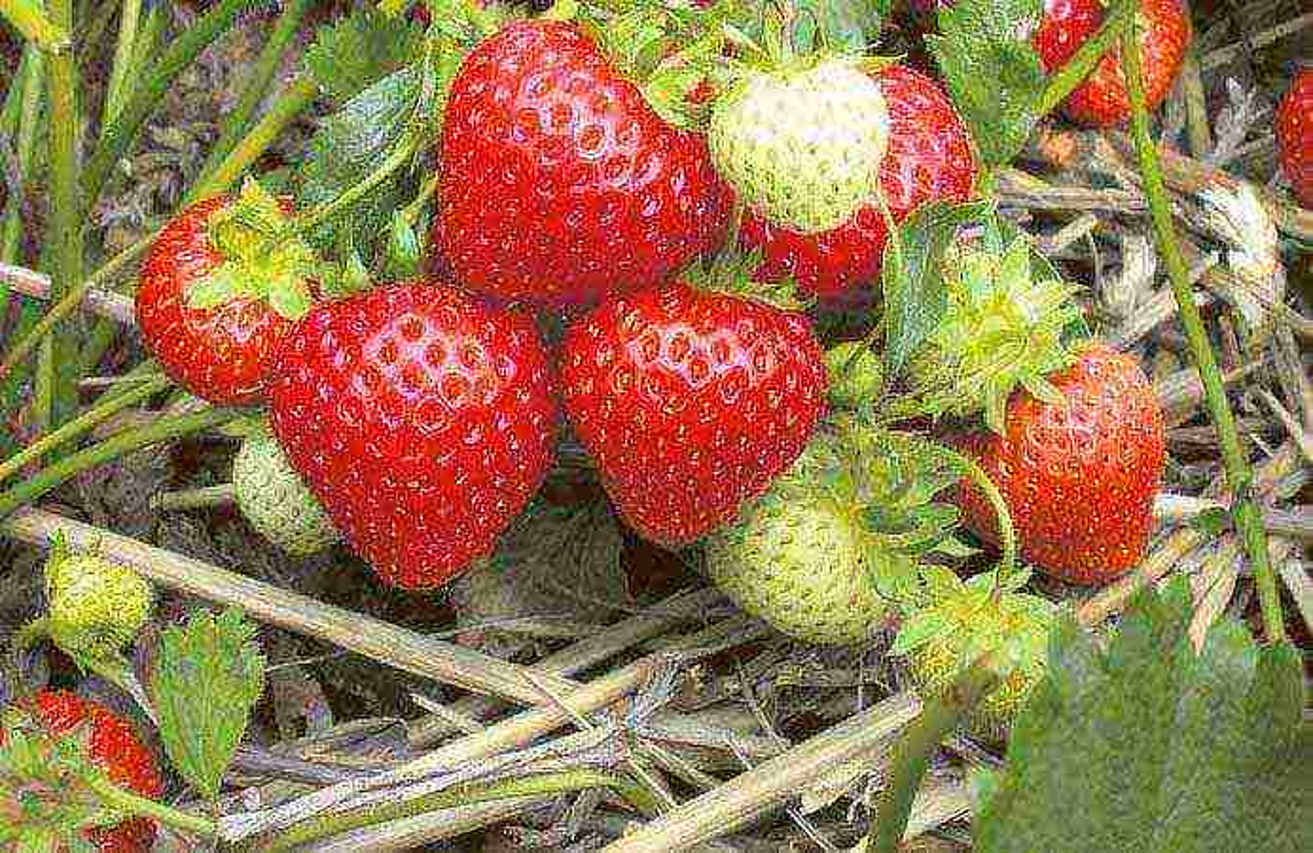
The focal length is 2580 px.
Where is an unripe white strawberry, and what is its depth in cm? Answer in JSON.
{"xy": [802, 143], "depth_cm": 30.7}
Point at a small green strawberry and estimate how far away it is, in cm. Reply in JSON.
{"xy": [838, 535], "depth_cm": 35.3}
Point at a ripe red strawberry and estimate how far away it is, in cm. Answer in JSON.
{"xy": [417, 423], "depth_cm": 33.4}
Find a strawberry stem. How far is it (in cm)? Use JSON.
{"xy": [1202, 347], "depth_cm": 37.6}
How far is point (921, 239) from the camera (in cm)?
33.4
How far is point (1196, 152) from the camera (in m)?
0.432
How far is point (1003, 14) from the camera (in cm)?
36.9
